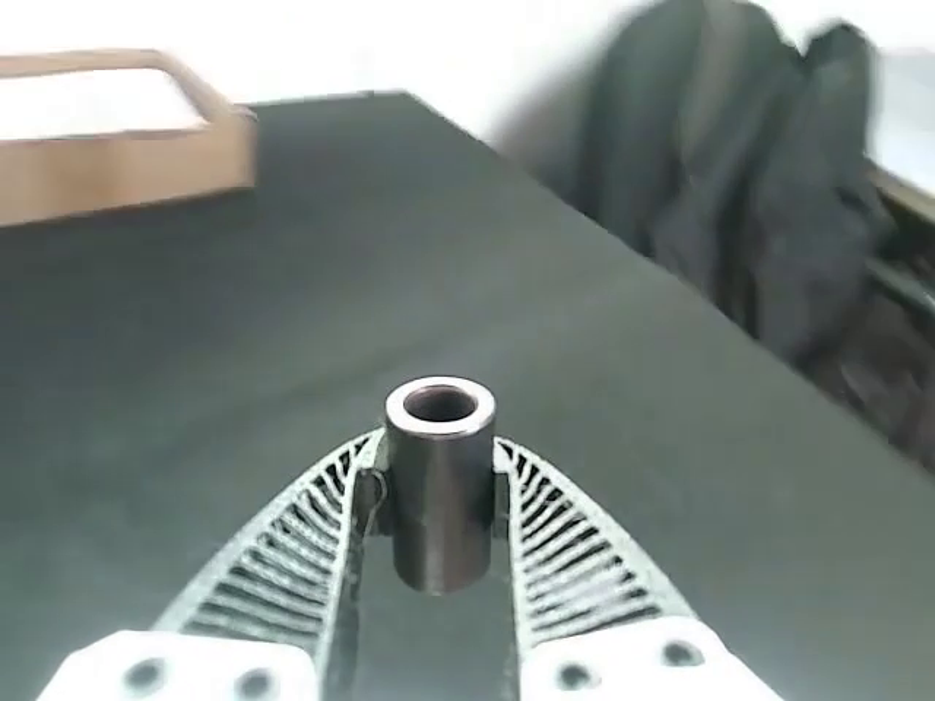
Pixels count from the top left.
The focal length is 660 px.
Need the dark sleeve's length.
[A] 4.2 centimeters
[B] 1.5 centimeters
[C] 2.5 centimeters
[A] 4.2 centimeters

Can you estimate how wide the dark sleeve actually is?
[A] 2.0 centimeters
[B] 4.0 centimeters
[C] 8.0 centimeters
[D] 16.3 centimeters
[A] 2.0 centimeters

